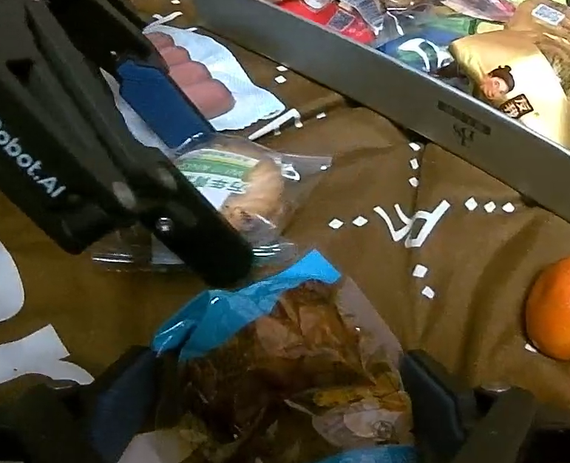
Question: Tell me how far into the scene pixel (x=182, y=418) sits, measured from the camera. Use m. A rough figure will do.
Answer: Approximately 0.13 m.

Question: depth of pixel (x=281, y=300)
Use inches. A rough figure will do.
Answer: Pixel (x=281, y=300) sits about 6 in away.

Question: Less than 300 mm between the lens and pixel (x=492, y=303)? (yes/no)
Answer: Yes

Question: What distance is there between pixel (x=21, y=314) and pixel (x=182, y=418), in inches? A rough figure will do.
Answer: Estimated: 3 in.

